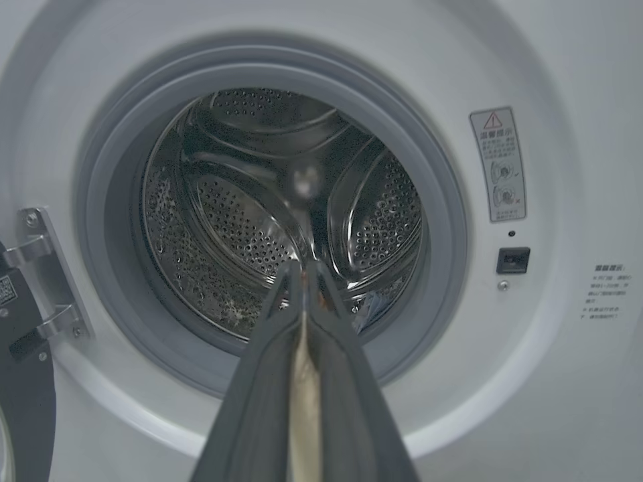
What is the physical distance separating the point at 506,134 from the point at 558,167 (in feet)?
0.136

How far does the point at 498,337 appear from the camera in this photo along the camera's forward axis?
28.5cm

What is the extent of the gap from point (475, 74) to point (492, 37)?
22 millimetres

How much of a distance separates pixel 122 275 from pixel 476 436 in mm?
369

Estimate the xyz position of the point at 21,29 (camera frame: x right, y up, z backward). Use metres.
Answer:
(-0.200, 0.141, -0.198)

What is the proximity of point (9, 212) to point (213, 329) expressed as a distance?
0.230 metres

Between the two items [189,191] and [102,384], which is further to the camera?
[189,191]

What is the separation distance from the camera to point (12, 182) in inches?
10.24

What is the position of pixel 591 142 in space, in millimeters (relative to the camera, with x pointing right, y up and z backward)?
(173, 63, -205)

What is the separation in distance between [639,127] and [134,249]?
1.379 feet

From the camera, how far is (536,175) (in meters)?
0.230

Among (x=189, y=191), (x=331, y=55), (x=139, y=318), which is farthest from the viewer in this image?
(x=189, y=191)

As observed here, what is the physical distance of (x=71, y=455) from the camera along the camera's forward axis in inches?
15.20

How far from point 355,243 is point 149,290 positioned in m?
0.395

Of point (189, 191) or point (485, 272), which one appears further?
point (189, 191)

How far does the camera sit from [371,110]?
22.3 cm

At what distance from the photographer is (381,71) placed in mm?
215

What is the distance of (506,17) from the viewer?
0.184m

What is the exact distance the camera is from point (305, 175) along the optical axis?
0.585 metres

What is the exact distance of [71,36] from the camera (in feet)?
0.697

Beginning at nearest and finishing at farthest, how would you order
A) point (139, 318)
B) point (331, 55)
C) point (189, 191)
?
1. point (331, 55)
2. point (139, 318)
3. point (189, 191)

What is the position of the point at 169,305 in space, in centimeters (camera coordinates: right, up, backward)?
(-17.4, -7.4, -37.0)
